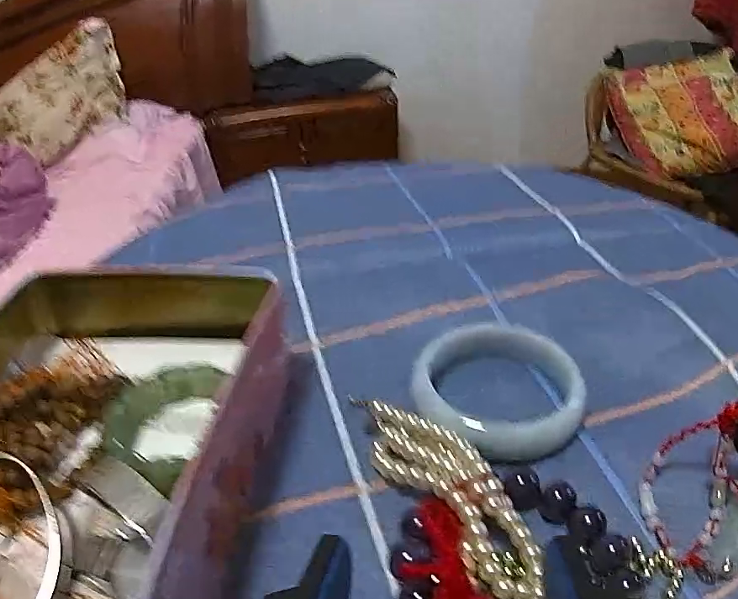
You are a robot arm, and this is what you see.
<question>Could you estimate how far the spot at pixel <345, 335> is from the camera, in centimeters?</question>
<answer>I'd estimate 25.1 centimeters.</answer>
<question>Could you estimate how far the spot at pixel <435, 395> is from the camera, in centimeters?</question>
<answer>I'd estimate 19.5 centimeters.</answer>
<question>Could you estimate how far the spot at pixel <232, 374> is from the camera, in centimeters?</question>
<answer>I'd estimate 16.3 centimeters.</answer>
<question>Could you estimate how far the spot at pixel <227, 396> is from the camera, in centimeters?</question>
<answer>I'd estimate 15.5 centimeters.</answer>
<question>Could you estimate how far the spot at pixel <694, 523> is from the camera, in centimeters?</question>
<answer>I'd estimate 14.9 centimeters.</answer>
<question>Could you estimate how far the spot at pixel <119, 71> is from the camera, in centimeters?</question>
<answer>I'd estimate 129.2 centimeters.</answer>
